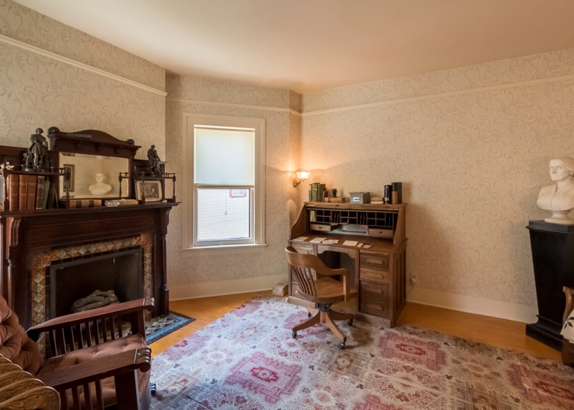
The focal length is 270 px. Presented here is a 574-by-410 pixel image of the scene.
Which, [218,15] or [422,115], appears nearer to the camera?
[218,15]

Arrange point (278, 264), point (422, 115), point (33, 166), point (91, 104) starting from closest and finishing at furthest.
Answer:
point (33, 166), point (91, 104), point (422, 115), point (278, 264)

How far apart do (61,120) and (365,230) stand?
10.3 feet

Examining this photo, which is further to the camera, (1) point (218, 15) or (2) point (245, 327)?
(2) point (245, 327)

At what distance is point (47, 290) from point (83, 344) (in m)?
0.61

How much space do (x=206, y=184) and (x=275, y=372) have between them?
7.32 ft

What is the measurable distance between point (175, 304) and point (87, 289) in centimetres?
95

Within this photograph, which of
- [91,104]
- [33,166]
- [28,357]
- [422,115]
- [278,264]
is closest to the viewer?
[28,357]

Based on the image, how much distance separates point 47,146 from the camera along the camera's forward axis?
208 centimetres

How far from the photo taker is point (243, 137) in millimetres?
3533

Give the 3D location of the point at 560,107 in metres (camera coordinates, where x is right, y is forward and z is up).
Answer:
(2.62, 2.60, 0.94)

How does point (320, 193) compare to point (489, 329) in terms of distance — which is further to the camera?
point (320, 193)

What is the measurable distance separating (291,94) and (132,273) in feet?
9.56

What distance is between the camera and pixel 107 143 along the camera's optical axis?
2.43 m

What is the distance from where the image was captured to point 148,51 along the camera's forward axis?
2691 mm

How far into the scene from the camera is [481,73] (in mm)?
2883

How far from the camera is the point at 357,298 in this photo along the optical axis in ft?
9.26

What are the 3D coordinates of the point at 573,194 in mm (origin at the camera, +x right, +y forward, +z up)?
(2401, 2270, 88)

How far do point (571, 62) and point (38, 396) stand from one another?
13.9 feet

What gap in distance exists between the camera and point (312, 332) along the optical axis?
256 cm

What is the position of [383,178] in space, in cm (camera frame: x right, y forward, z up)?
(120, 340, 33)

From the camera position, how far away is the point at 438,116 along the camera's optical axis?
3.08 m

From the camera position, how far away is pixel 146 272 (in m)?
2.80
